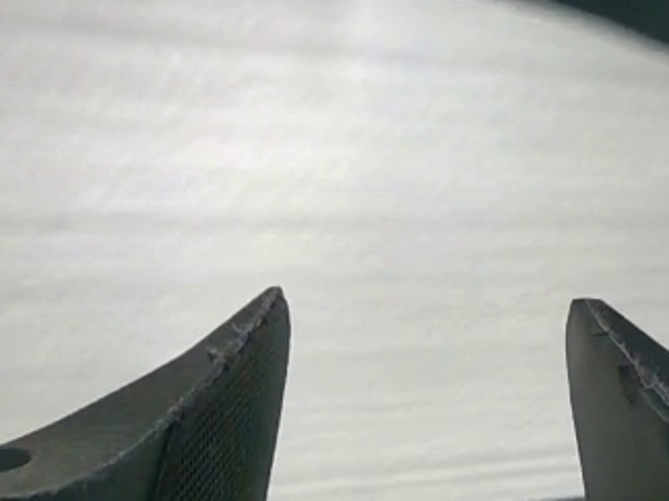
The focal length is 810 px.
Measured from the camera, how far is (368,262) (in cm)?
31.4

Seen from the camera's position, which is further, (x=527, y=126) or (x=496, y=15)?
(x=527, y=126)

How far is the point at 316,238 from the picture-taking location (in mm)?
303

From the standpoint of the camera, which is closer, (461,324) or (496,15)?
(496,15)

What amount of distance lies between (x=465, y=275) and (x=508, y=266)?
19mm

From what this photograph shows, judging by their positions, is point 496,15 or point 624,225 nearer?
point 496,15

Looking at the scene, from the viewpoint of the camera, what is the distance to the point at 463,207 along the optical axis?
1.015 ft

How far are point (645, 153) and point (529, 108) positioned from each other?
5.9 centimetres

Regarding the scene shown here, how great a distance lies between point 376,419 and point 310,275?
0.085m

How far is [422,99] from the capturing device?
0.923 ft

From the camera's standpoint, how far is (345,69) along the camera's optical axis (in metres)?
0.270

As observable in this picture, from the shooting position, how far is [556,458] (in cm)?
40.3

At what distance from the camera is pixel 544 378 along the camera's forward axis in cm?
37.0

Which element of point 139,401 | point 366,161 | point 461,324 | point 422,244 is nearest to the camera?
point 139,401

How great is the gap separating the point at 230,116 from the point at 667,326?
23.1cm

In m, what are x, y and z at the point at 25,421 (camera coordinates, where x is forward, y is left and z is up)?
(0.320, 0.112, -0.062)

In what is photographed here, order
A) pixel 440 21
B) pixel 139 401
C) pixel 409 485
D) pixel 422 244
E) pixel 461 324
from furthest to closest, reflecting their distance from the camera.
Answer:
pixel 409 485, pixel 461 324, pixel 422 244, pixel 440 21, pixel 139 401

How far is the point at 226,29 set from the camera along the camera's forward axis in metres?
0.255

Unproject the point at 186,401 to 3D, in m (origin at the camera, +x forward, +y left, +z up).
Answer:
(0.097, 0.016, -0.017)

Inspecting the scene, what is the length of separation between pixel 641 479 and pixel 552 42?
0.216 metres

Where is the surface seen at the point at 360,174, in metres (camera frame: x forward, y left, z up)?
(0.292, -0.010, 0.028)

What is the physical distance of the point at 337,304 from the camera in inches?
12.65

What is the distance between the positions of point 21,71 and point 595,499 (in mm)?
206
